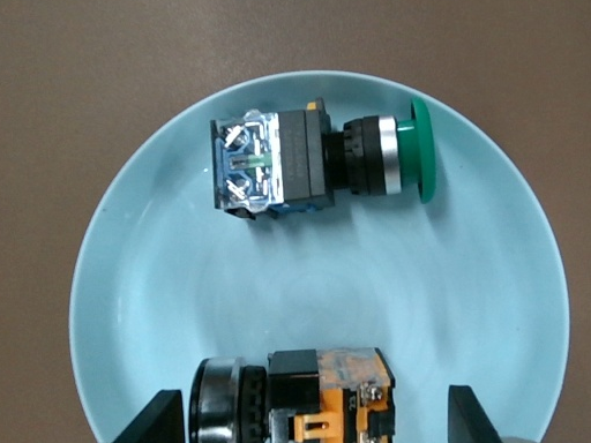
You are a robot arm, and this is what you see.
The horizontal and vertical correction to target the blue plate near (451, 283) is 5 cm to the right and 4 cm up.
Ignoring sideways offset, the blue plate near (451, 283) is ahead of the fingertips along the approach axis by 2 cm.
